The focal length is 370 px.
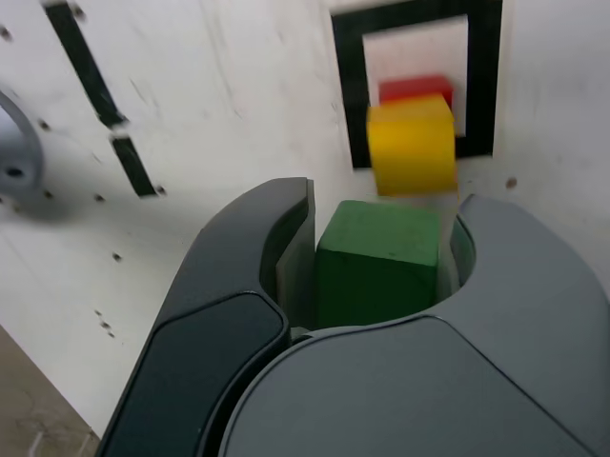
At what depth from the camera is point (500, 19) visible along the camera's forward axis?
218mm

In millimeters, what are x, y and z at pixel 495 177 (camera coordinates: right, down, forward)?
(142, -38, 271)

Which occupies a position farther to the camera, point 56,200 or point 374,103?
point 56,200

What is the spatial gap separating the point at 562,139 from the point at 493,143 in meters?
0.044

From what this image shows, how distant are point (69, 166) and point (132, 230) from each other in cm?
7.8

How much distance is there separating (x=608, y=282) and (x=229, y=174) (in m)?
0.322

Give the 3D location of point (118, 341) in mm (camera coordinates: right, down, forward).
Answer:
(-231, 141, 465)

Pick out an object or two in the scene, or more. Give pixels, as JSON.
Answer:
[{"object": "block", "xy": [379, 259]}]

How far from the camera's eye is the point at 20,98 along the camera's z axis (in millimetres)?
297

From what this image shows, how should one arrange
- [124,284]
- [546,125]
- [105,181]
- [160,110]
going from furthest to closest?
[124,284] > [105,181] > [160,110] > [546,125]

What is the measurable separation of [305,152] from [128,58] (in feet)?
0.476

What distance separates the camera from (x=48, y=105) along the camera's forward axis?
0.297m

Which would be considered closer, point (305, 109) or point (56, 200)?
point (305, 109)

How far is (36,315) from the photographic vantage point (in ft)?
1.522

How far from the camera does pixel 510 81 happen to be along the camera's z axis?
0.772ft

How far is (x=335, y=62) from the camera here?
246 millimetres

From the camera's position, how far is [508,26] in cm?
21.9

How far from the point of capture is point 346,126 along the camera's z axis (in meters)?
0.269
